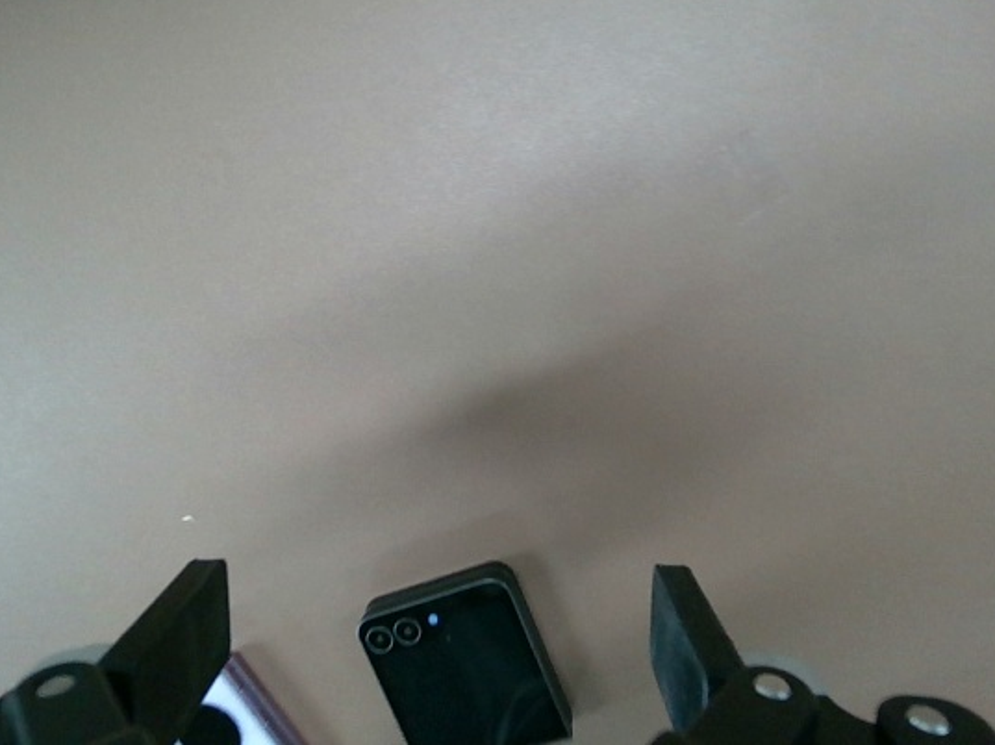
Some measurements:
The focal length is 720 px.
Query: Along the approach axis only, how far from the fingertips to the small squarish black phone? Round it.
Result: approximately 0.14 meters
